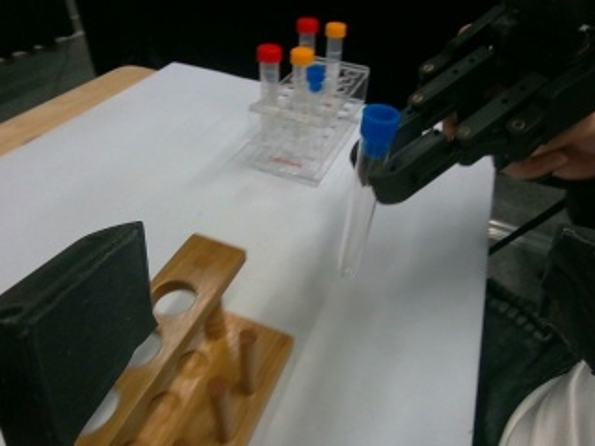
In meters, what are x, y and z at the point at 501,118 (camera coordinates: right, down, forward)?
(0.091, -0.047, 0.177)

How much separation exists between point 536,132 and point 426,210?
0.23 m

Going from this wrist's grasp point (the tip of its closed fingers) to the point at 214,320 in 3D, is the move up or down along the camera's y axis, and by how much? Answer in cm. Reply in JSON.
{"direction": "down", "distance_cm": 5.3}

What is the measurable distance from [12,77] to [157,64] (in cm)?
114.9

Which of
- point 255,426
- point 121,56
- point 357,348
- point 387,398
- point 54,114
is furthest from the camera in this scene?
point 121,56

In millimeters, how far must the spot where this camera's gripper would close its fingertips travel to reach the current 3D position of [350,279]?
224

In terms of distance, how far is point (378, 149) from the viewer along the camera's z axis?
180 mm

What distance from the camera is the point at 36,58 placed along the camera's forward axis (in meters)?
2.16

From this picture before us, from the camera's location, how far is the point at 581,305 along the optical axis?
0.08m

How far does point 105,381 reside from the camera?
73 mm

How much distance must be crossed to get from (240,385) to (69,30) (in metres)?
2.73

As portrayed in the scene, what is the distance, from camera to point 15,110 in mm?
1738

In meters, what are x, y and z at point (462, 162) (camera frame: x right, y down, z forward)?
(0.079, -0.029, 0.191)

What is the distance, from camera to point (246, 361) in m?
0.21

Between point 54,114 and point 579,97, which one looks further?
point 54,114

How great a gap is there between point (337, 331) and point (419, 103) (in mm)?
170

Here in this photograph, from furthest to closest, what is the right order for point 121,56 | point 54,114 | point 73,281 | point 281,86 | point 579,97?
point 121,56
point 54,114
point 281,86
point 579,97
point 73,281

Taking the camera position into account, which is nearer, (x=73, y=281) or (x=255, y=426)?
(x=73, y=281)

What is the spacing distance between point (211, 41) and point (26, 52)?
1.60m

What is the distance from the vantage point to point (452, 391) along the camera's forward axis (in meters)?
0.26

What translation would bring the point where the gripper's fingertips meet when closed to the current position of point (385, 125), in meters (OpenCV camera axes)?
(0.025, -0.049, 0.058)

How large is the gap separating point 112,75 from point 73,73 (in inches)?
67.45

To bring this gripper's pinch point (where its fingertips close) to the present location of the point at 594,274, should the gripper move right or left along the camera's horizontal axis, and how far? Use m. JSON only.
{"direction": "right", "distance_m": 0.042}

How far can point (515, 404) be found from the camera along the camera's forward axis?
0.30 metres

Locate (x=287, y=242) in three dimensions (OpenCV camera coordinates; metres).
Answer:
(-0.009, 0.017, 0.360)

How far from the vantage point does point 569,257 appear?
0.256 feet

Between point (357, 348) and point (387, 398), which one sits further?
point (357, 348)
